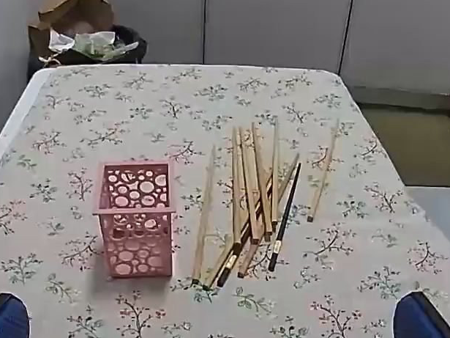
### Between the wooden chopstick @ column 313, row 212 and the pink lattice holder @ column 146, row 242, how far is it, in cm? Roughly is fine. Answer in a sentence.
The pink lattice holder @ column 146, row 242 and the wooden chopstick @ column 313, row 212 sit about 23 centimetres from each other.

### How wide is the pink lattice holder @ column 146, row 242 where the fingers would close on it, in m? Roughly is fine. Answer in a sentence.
The physical width of the pink lattice holder @ column 146, row 242 comes out to 0.07 metres.

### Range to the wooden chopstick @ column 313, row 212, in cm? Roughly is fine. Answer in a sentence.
The wooden chopstick @ column 313, row 212 appears at a camera distance of 56 centimetres.

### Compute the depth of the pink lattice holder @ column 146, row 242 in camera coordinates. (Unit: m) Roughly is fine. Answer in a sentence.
Along the camera's viewing axis, the pink lattice holder @ column 146, row 242 is 0.44 metres out.

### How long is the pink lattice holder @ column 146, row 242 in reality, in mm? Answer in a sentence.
Measured end to end, the pink lattice holder @ column 146, row 242 is approximately 122 millimetres.

